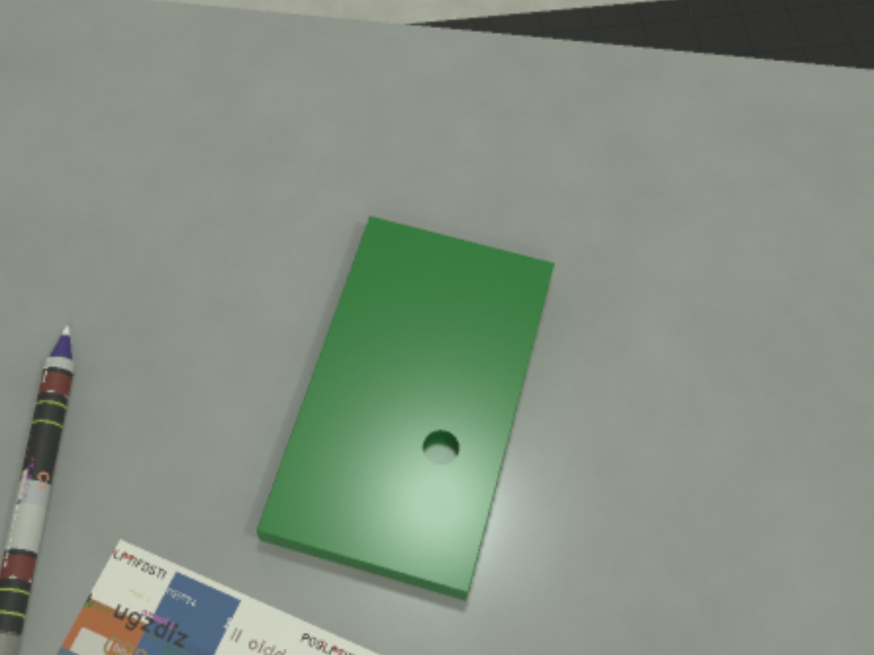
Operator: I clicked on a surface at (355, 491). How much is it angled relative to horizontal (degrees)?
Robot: About 0 deg
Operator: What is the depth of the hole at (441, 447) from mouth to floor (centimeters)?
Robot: About 1.0 centimeters
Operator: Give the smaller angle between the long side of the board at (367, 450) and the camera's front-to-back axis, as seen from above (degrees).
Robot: About 11 deg
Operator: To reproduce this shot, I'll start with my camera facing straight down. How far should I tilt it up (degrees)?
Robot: About 26 deg
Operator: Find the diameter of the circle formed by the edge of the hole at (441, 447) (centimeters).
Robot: About 1.5 centimeters
